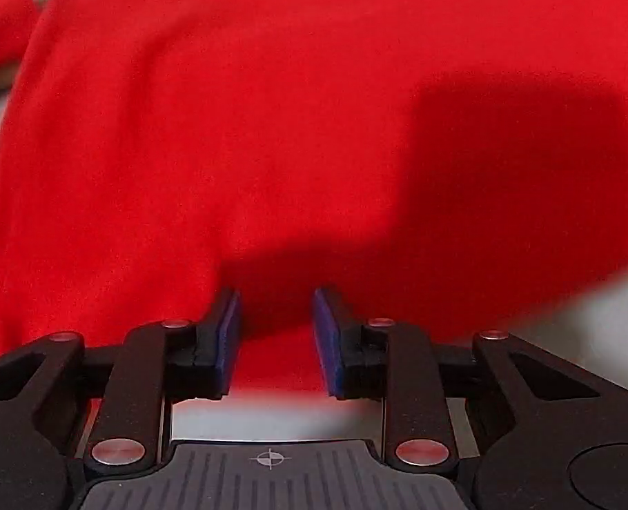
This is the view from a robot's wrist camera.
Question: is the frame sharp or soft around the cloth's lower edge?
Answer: It's soft, the lower edge of the cloth is blurred.

Question: Report the depth value at the point at pixel <335, 83>. Round it. Say it as you would aloud.
Answer: Twenty centimetres.

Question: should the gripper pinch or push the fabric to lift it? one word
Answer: Pinch

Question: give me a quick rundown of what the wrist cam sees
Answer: A big piece of bright red cloth fills most of the view, lying over a pale surface, with a shadow across its right side. The dark two-finger gripper is at the bottom with its jaws open. Another bit of red shows in the top left corner.

Question: Work out how far the point at pixel <335, 83> is from the spot at pixel <190, 65>. Round it. Say it as you would aloud.
Answer: Six centimetres.

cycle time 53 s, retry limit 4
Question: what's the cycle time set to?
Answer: 53 s

